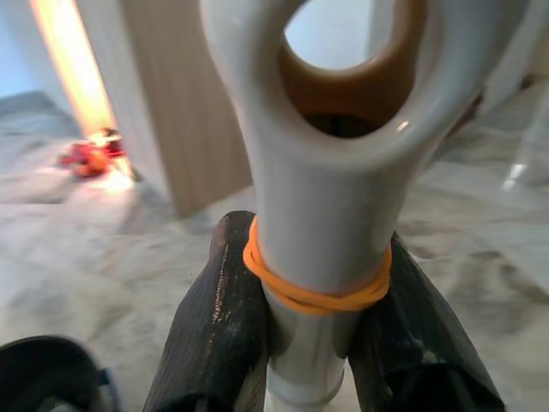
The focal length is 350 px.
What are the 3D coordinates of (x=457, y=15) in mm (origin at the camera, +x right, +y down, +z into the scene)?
(25, -26, 48)

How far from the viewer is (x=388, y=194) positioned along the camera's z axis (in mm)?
63

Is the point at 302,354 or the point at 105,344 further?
the point at 105,344

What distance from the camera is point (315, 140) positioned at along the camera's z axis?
0.193 ft

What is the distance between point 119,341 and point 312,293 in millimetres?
1016

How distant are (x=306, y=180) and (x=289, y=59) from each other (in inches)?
0.92

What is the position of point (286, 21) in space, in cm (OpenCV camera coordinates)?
(0.1, -2.9, 5.5)

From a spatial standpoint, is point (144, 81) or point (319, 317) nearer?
point (319, 317)

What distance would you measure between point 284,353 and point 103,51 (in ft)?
4.227

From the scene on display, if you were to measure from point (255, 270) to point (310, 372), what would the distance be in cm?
3.5

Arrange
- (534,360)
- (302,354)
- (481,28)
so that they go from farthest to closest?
(534,360), (302,354), (481,28)

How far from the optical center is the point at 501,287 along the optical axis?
3.254ft

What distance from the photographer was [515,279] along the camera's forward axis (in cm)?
101.1

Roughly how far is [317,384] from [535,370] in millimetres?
1036

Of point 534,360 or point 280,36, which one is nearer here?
point 280,36

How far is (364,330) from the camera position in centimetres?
6.7

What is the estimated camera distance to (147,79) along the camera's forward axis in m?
0.989

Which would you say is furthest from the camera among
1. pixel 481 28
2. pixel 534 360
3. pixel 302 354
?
pixel 534 360

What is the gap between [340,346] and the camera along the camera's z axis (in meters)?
0.072

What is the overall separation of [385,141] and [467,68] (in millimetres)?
16

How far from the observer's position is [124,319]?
3.167ft

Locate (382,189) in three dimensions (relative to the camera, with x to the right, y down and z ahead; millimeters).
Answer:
(18, -2, 61)

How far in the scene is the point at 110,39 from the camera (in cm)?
102.6
